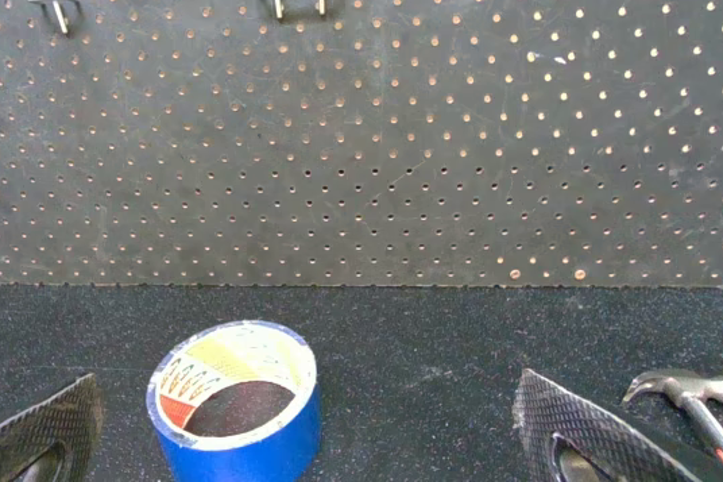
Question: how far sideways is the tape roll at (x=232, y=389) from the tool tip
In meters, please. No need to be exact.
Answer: 0.05m to the left

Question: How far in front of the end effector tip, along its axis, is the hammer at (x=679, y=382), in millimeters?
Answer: 124mm

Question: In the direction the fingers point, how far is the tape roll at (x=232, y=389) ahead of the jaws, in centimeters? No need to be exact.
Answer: 14cm

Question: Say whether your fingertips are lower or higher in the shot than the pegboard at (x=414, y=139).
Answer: lower

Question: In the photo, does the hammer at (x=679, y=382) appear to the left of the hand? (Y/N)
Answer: N

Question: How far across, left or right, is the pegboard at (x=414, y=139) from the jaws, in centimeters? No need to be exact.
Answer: 7cm to the right

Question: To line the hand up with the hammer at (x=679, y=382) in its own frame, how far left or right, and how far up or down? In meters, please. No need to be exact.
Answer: 0.22m to the right, 0.13m down

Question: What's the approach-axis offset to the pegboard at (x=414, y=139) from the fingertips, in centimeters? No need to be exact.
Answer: 24cm

